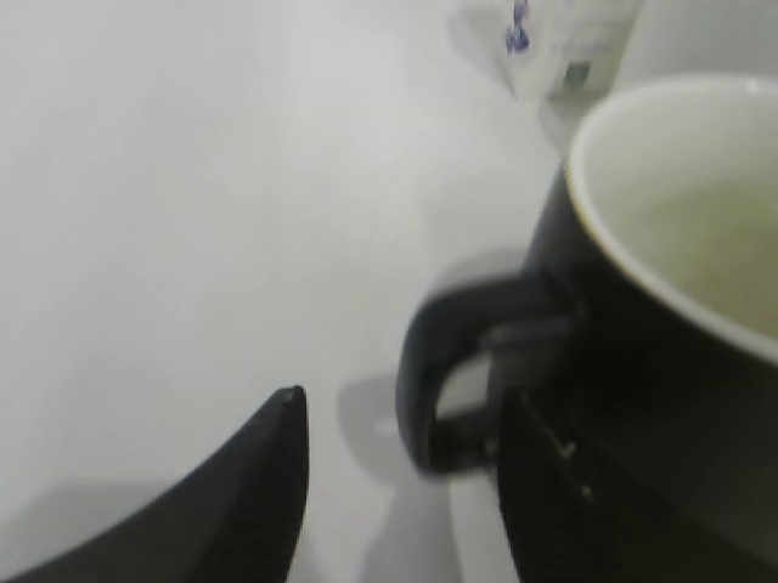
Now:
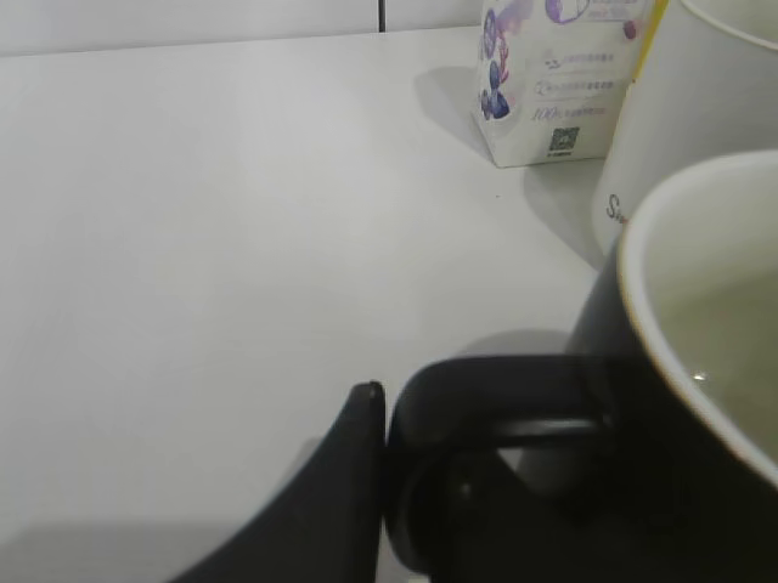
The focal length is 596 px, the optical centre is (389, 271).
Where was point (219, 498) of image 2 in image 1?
[278, 330]
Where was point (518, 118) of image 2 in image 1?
[537, 52]
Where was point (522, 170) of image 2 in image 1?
[538, 101]
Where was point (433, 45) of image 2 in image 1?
out of view
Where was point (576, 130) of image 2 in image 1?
[588, 65]
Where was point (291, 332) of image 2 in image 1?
[333, 220]
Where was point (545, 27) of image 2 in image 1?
out of view
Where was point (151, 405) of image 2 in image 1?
[224, 266]
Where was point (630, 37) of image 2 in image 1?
out of view
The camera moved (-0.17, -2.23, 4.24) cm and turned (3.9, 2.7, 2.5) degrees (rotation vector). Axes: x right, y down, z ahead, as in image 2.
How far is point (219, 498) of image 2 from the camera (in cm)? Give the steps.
In image 1: (278, 330)
Lens distortion: small
Without the rotation = (278, 330) rotated by (-3.9, -2.7, -2.5) degrees = (251, 378)
Shift in y = 378 - 498 = -120 px
Pixels from centre = 378 - 271 = 107 px
Depth = (focal length · move down - pixels from centre · move ahead) / shift = (596 · (-2.23) - 107 · 4.24) / (-120) = (-1329.08 - 453.68) / (-120) = -1782.76 / (-120) = 14.9 cm
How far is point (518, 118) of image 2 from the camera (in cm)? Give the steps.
In image 1: (537, 52)
Lens distortion: small
Without the rotation = (537, 52) rotated by (-3.9, -2.7, -2.5) degrees = (496, 94)
Shift in y = 94 - 118 = -24 px
Pixels from centre = 94 - 271 = -177 px
Depth = (focal length · move down - pixels from centre · move ahead) / shift = (596 · (-2.23) - (-177) · 4.24) / (-24) = (-1329.08 - (-750.48)) / (-24) = -578.6 / (-24) = 24.1 cm
